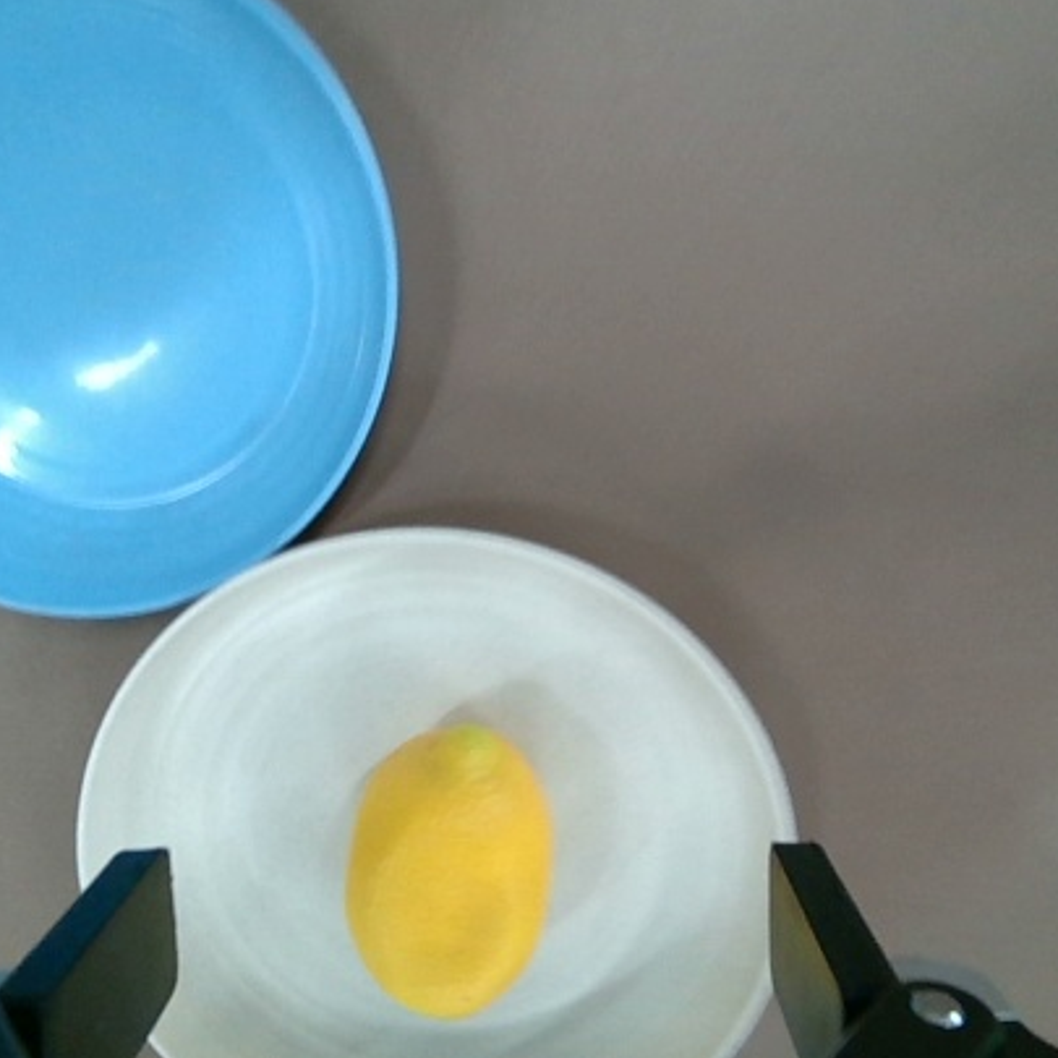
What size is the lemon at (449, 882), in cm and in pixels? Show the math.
Real size ~ 8.0 cm
Edge pixels: (449, 724), (449, 1017)
Apparent size = 1017 - 724 = 293 px
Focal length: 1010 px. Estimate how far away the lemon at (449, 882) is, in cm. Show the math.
Distance from the camera = focal length * real size / apparent size = 1010 * 8.0 / 293 = 27.6 cm
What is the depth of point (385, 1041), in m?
0.329
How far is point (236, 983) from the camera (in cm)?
32.6
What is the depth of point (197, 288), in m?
0.302
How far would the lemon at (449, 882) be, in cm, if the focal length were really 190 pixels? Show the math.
Distance from the camera = focal length * real size / apparent size = 190 * 8.0 / 293 = 5.2 cm
